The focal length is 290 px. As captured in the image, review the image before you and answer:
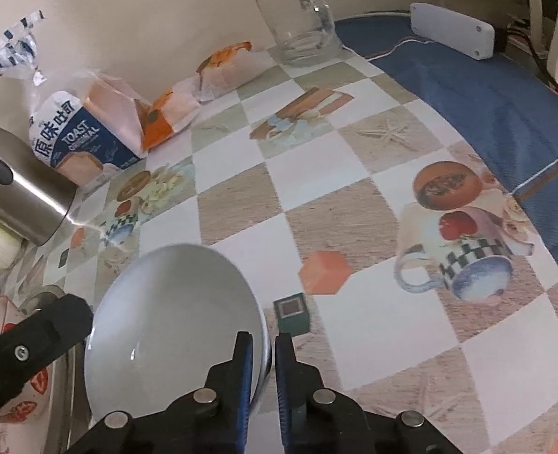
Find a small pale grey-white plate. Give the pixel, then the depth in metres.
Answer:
(171,333), 0.144 metres

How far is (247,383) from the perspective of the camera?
78mm

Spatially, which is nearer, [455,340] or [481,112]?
[455,340]

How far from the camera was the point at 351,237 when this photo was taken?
176 millimetres

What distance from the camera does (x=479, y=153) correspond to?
175mm

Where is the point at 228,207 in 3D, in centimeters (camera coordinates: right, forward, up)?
(-4.0, 22.7, 1.6)

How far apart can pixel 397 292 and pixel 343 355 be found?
46 mm

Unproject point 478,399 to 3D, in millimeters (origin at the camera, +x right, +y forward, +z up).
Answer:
(105, 100, -82)

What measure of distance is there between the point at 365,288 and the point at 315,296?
30mm

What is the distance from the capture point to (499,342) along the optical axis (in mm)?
111

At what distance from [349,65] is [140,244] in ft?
0.978

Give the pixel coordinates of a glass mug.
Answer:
[297,22]

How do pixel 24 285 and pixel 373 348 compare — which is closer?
pixel 373 348

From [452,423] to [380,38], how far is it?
40.7 cm

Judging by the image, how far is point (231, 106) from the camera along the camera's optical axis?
1.049ft

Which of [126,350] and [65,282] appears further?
[65,282]

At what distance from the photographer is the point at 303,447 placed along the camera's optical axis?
0.055 metres

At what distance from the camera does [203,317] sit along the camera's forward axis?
141 millimetres

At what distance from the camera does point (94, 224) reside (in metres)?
0.300
